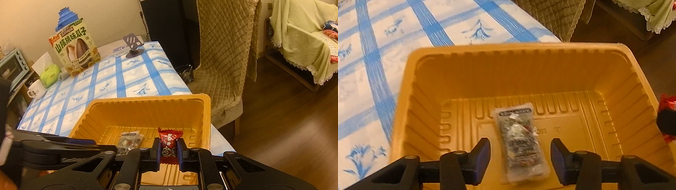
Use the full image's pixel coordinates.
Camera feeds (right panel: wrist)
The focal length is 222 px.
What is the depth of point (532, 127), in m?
0.23
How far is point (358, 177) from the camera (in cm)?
19.1
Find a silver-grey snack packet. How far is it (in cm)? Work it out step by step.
Pixel: (520, 142)
Opposite edges: (502, 147), (538, 140)
Size in pixels = √((538 − 502)² + (147 − 140)²) = 37 px
Actual size ≈ 3.7 cm
Distance = focal length × actual size / size in pixels = 222 × 3.7 / 37 = 22.2 cm
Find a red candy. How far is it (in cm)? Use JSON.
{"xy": [669, 103], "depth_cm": 14.9}
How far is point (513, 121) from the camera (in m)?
0.24
